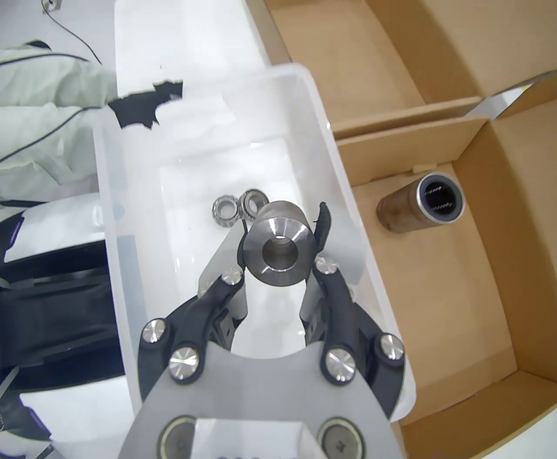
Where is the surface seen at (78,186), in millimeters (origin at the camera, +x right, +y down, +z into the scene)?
(-523, -85, 530)

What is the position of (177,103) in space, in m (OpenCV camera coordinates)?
(-0.088, -0.105, 0.186)

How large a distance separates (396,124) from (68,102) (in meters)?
0.692

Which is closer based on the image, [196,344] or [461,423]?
[196,344]

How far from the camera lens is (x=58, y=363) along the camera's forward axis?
0.427 meters

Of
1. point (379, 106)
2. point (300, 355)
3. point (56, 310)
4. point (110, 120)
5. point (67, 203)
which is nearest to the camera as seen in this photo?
point (300, 355)

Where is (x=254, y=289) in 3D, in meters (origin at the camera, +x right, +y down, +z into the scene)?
(-0.022, 0.082, 0.240)

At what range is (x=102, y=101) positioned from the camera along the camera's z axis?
1.614 feet

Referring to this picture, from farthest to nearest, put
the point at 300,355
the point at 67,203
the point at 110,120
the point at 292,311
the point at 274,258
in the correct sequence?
the point at 67,203 → the point at 292,311 → the point at 110,120 → the point at 274,258 → the point at 300,355

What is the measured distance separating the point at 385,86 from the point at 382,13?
5.29 inches

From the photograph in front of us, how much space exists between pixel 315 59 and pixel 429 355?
0.418m

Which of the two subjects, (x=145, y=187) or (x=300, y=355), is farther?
(x=145, y=187)

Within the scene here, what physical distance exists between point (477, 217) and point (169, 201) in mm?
392

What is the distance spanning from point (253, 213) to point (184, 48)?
28.5 centimetres

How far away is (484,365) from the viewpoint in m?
0.221

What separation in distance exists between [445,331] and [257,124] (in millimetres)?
332

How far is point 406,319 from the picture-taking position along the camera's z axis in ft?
0.760

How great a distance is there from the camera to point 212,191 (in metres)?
0.260

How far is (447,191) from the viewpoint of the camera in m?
0.196

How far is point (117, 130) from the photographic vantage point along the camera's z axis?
0.190 m

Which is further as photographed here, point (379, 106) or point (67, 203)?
point (67, 203)

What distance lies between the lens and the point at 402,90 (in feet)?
0.951

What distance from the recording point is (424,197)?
0.189m
